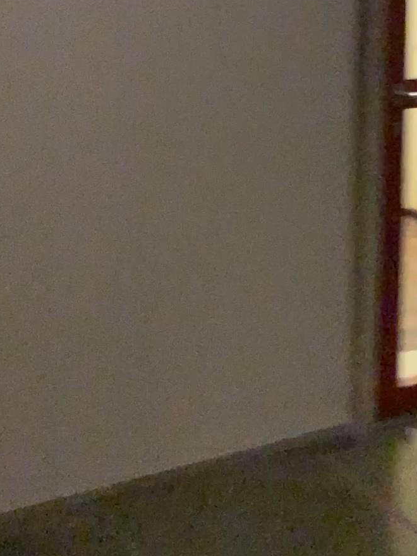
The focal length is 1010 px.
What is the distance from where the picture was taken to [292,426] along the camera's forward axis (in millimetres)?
3036

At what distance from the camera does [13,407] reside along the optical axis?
265 cm

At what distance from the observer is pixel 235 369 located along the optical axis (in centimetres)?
290

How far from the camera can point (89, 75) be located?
8.14 ft

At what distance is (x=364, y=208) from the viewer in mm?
2897

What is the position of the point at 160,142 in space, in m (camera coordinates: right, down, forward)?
(-0.12, -0.35, 2.61)

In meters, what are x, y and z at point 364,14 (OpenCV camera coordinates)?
(0.43, -0.72, 2.71)

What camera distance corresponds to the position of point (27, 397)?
2661mm

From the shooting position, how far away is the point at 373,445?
3.08 meters

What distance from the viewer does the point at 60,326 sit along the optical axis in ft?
8.66

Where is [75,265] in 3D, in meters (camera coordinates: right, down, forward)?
(-0.34, -0.03, 2.61)

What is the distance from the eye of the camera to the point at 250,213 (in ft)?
9.12
